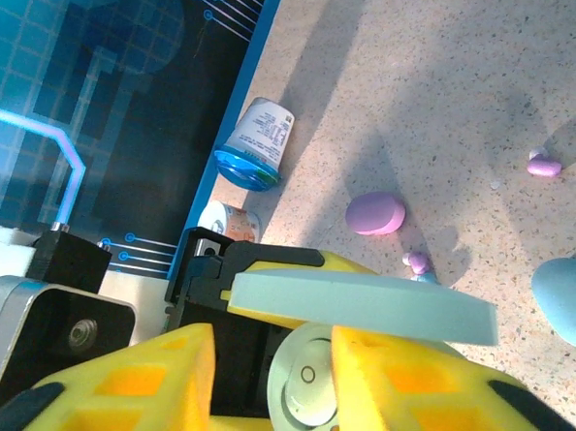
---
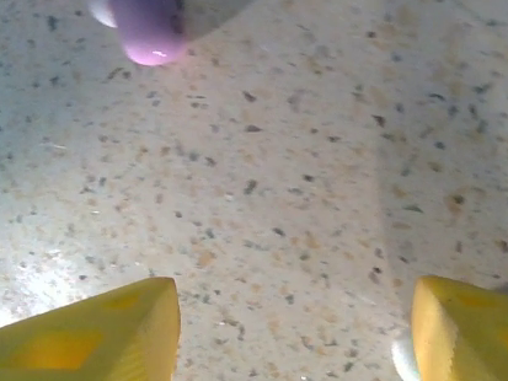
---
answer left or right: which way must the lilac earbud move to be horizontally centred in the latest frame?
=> Right
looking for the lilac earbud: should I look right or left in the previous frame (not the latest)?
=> Right
